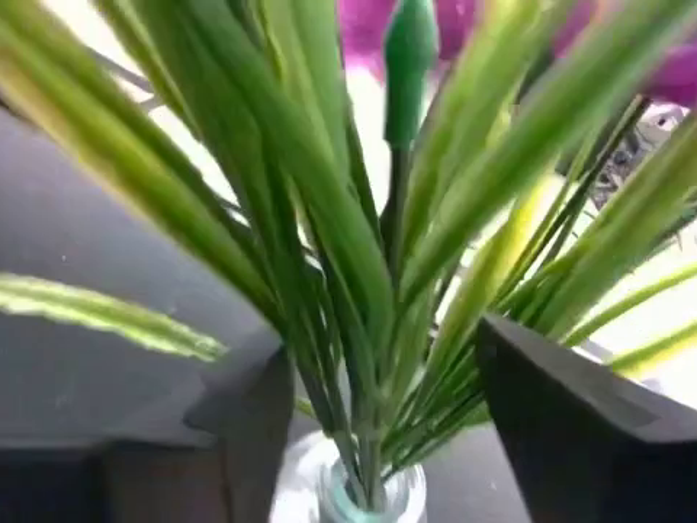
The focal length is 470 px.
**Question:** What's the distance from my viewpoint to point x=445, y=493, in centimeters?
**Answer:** The camera is 28.0 centimeters from point x=445, y=493.

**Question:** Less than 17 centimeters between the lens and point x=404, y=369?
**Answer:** yep

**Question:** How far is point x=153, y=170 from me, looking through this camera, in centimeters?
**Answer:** It's roughly 8.5 centimeters from the lens.

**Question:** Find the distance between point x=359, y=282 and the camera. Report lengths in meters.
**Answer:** I'd estimate 0.094 meters.

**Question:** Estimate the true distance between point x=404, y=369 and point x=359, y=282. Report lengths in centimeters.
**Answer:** Straight line: 2.6 centimeters.

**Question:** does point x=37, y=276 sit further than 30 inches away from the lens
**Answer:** nope

